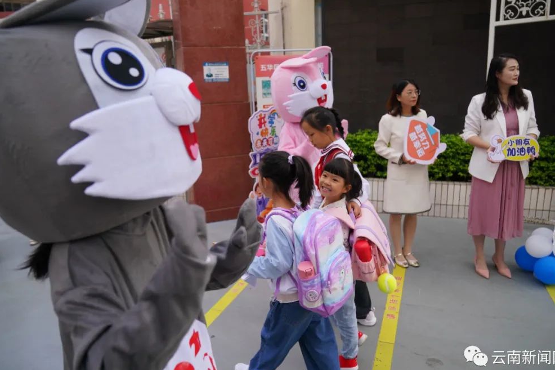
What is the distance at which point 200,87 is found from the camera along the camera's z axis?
5380 millimetres

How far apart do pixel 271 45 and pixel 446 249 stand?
6.75 metres

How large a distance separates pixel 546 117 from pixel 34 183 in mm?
6726

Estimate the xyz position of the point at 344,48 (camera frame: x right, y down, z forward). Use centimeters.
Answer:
(110, -222, 696)

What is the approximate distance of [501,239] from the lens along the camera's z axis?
3.84 meters

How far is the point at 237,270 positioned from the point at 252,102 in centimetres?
427

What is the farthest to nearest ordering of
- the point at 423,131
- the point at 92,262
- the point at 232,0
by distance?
the point at 232,0
the point at 423,131
the point at 92,262

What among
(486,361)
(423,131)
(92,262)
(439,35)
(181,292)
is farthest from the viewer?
(439,35)

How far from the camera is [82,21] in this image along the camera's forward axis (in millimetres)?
1238

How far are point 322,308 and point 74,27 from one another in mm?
1600

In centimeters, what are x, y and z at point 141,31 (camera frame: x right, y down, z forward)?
(-46, -53, 147)

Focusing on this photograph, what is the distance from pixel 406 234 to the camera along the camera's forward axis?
169 inches

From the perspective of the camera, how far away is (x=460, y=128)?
21.6 ft

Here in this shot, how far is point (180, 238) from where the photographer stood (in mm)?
1025

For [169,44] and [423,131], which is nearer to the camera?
[423,131]

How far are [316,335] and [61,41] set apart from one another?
71.8 inches

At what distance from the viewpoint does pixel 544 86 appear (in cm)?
599

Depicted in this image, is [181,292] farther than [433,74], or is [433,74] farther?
[433,74]

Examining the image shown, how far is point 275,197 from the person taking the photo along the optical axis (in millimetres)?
2268

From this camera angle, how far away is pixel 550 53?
588 centimetres

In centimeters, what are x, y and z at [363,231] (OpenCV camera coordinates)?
(48, 26, 240)

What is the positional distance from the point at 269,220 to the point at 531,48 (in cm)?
562

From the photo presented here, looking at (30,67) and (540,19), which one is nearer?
(30,67)
